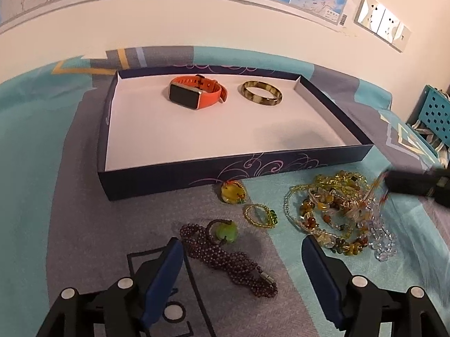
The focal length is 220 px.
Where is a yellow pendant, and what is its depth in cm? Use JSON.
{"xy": [233, 192], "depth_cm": 16.5}
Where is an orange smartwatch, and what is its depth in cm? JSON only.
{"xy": [197, 92], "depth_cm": 21.7}
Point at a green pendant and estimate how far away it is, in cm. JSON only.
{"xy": [226, 232], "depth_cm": 14.5}
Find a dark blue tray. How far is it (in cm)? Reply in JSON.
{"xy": [169, 179], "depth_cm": 15.0}
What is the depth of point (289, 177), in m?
0.20
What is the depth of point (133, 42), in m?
0.25
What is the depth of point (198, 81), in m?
0.26
